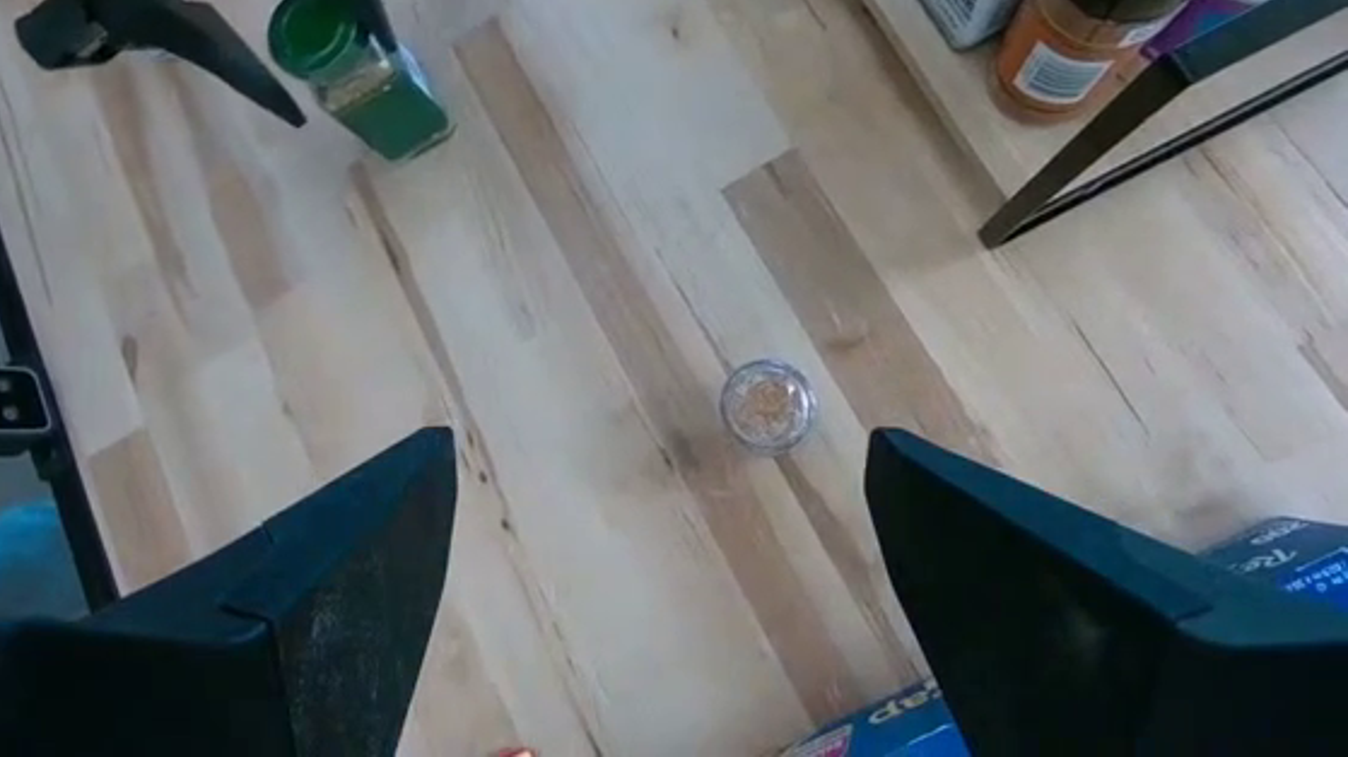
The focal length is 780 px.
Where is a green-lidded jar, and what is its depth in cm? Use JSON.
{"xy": [365, 80], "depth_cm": 36.6}
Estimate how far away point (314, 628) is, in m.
0.064
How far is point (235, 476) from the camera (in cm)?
43.9
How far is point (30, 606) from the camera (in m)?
0.443
